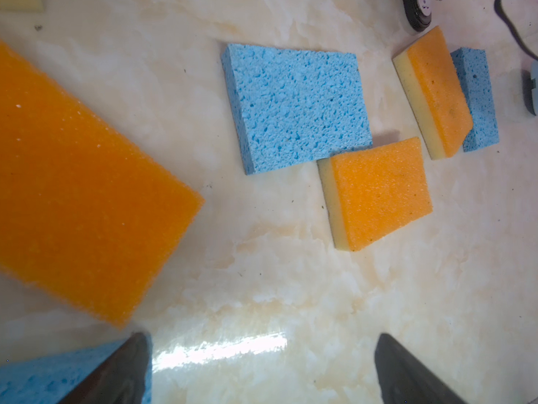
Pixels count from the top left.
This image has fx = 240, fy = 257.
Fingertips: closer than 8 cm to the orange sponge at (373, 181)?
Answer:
No.
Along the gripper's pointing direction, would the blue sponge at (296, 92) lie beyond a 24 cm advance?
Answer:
No.
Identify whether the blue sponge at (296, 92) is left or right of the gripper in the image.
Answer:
Right, I think.
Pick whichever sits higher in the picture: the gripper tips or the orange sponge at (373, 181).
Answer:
In the picture, the orange sponge at (373, 181) appears higher than the gripper tips.
